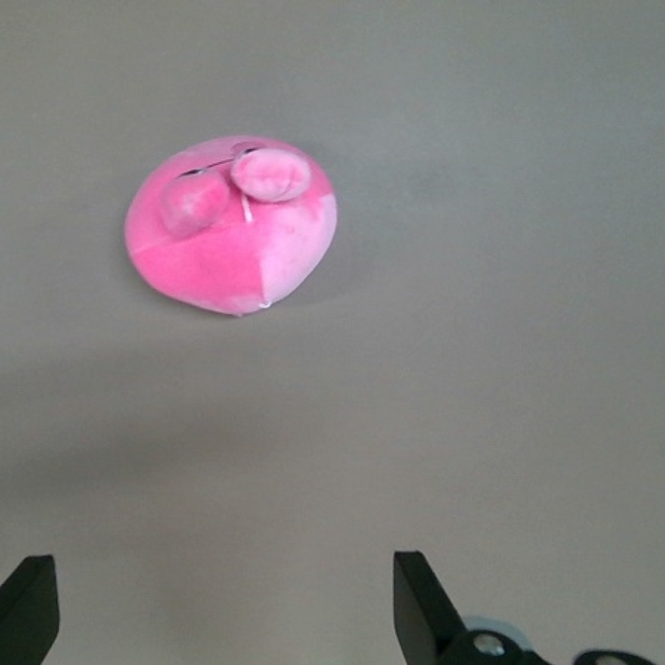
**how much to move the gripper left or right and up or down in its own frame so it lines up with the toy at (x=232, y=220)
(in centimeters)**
Left by 1.0 cm, then up by 13.0 cm.

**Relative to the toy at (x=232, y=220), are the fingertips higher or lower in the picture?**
Lower.

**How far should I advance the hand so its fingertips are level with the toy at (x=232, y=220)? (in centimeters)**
28.3 cm.

